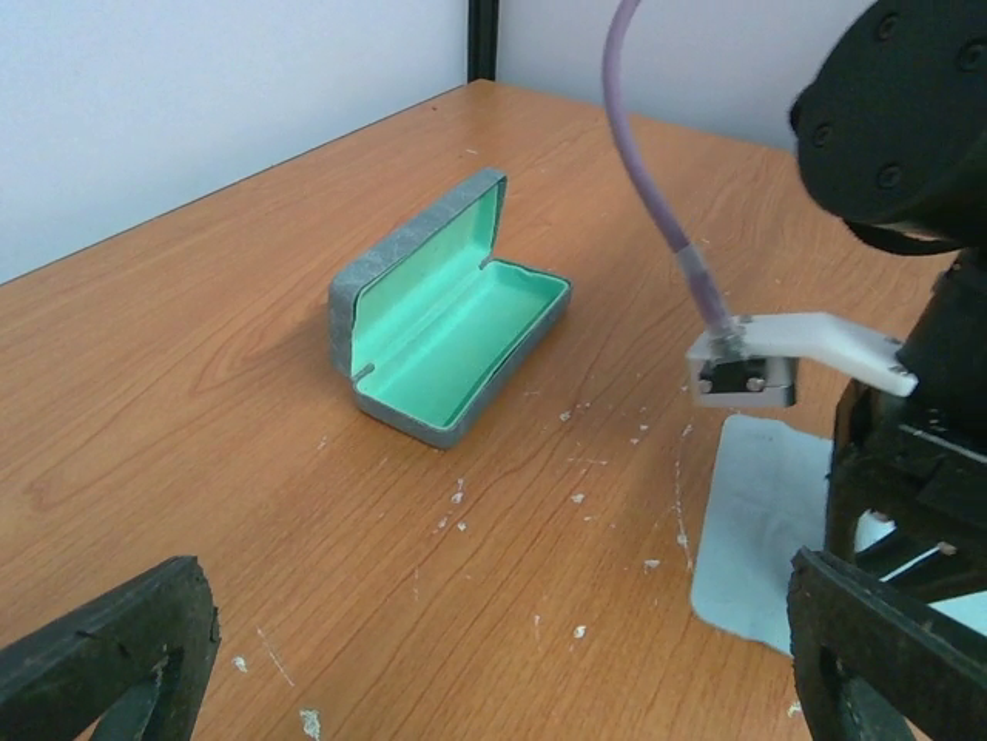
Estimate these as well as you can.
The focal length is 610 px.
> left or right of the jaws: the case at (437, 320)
left
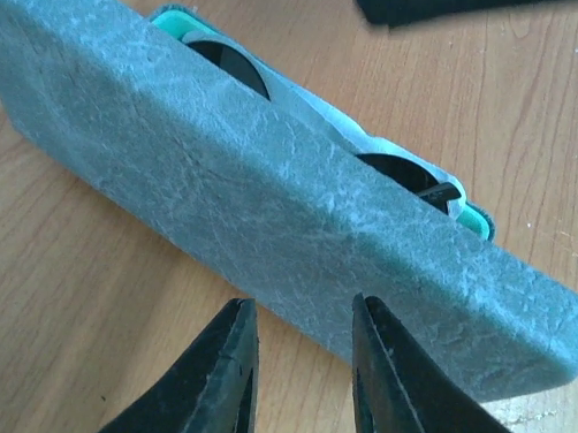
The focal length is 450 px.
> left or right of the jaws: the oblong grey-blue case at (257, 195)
left
